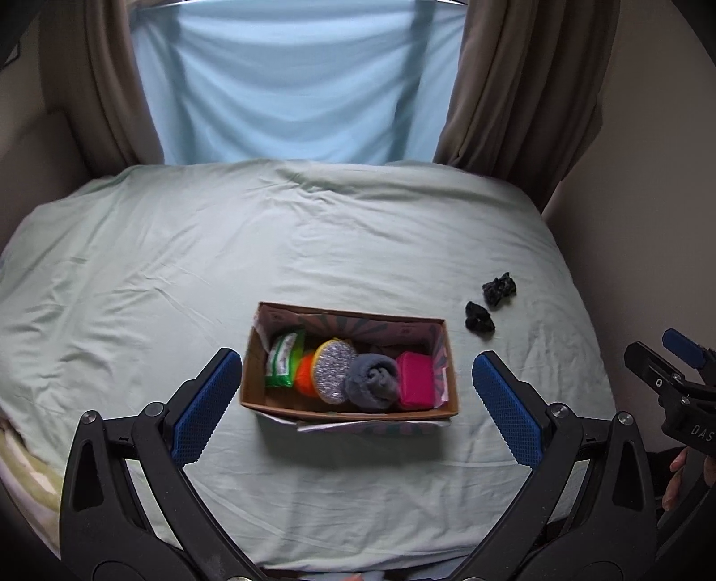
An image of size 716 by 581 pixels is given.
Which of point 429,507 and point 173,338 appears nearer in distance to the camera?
point 429,507

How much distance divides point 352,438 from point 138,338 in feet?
1.494

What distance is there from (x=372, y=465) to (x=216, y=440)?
0.255 meters

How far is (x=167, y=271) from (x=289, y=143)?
0.675 metres

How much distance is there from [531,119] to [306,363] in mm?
1010

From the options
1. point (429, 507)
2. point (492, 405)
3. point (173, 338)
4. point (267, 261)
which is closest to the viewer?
point (492, 405)

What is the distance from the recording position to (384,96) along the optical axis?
829mm

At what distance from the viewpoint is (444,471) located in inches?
13.94

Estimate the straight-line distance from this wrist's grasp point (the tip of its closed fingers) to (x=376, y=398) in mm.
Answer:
280

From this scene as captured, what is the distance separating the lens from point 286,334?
1.434 ft

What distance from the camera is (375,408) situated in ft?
1.251

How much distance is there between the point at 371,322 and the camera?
1.429ft

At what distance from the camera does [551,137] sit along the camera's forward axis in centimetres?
72.5

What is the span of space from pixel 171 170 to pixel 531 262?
1.182 meters

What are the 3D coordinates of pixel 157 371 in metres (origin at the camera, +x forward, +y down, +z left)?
(0.393, 0.173, 0.369)

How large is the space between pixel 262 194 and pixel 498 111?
0.754 meters

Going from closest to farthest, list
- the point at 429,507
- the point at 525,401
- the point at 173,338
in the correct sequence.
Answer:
1. the point at 525,401
2. the point at 429,507
3. the point at 173,338

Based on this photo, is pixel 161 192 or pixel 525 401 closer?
pixel 525 401

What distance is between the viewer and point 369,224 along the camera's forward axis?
0.673 metres

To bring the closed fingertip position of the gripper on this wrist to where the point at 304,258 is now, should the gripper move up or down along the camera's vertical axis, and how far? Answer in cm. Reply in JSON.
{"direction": "up", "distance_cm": 7.8}

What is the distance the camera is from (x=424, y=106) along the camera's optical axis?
858 millimetres

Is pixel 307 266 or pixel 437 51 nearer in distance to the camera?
pixel 307 266

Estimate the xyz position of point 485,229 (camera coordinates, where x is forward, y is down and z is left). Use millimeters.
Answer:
(716, -137, -368)

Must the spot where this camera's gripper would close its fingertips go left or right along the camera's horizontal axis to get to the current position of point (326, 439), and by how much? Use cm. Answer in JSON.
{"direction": "left", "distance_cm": 4.7}

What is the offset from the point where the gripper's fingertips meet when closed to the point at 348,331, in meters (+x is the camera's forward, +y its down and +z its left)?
(0.329, 0.056, 0.012)

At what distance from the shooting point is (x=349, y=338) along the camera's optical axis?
472 millimetres

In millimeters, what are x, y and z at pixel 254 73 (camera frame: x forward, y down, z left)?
(708, -707, 349)
